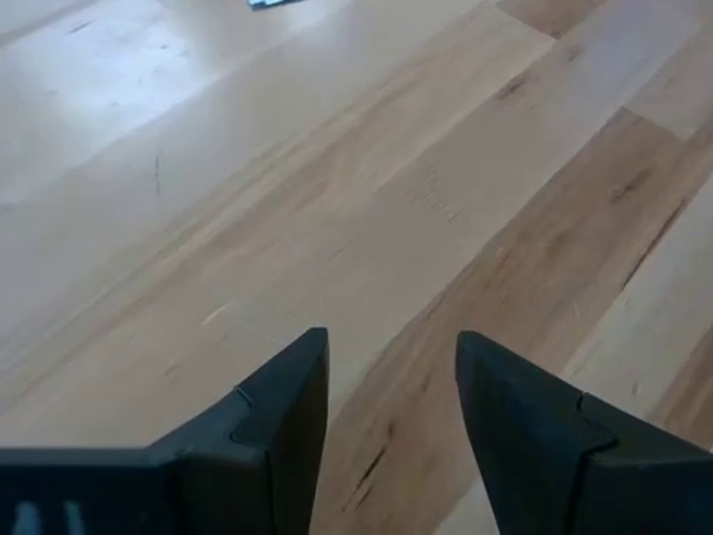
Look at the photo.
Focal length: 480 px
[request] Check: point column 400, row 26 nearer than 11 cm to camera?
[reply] No.
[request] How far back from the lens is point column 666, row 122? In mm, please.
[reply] Around 203 mm.
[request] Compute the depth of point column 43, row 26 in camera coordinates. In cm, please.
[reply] Around 22.9 cm.
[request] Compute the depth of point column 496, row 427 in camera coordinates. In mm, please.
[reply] Around 83 mm.
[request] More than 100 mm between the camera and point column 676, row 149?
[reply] Yes.
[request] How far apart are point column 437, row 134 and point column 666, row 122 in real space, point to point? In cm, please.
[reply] Around 9.9 cm.
